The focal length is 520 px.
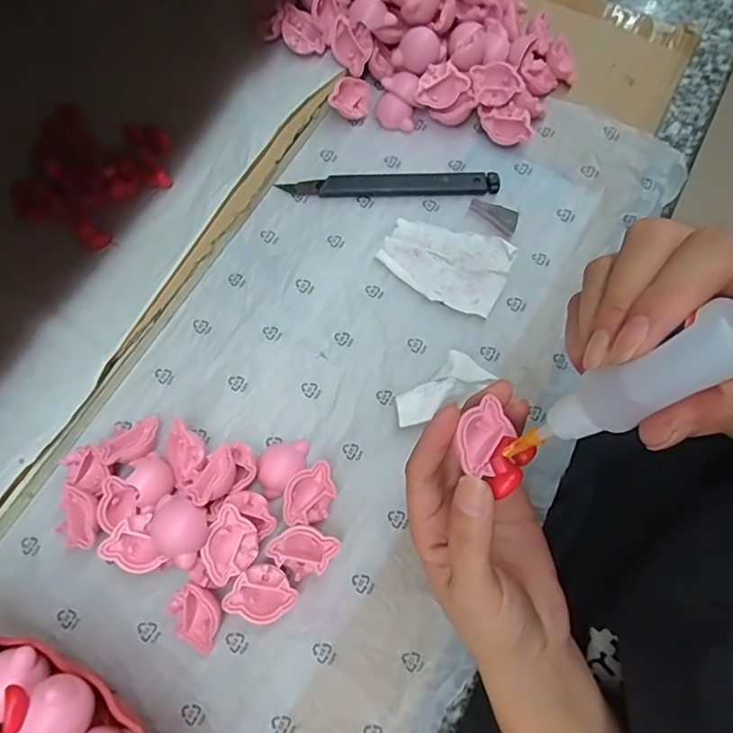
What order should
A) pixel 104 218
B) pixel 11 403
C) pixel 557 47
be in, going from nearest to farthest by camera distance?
1. pixel 11 403
2. pixel 104 218
3. pixel 557 47

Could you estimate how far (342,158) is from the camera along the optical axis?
1.228ft

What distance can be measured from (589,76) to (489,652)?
0.403 meters

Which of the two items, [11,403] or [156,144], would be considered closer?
[11,403]

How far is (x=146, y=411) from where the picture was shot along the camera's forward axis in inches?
12.40

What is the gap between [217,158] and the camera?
350 mm

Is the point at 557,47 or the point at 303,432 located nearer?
the point at 303,432

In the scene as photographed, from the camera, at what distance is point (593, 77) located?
398mm

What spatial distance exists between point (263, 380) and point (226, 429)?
3.7cm

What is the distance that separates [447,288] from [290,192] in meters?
0.131

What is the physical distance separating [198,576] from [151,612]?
3.5 centimetres

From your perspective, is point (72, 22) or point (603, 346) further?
point (72, 22)

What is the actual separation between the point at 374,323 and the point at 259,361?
0.075 metres

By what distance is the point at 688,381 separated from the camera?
0.474 ft

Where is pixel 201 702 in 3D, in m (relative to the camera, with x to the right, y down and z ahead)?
(-0.083, 0.170, 0.262)

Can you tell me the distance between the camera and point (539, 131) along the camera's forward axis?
380 mm

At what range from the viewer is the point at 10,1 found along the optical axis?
0.473 meters

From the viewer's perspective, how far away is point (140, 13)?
18.00 inches

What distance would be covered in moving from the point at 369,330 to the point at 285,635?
178mm

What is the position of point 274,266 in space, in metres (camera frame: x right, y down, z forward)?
(-0.061, -0.067, 0.345)

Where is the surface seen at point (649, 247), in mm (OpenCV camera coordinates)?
(87, -37, 161)

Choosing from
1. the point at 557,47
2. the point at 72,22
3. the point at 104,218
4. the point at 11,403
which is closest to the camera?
the point at 11,403

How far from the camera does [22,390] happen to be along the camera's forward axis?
0.304 metres
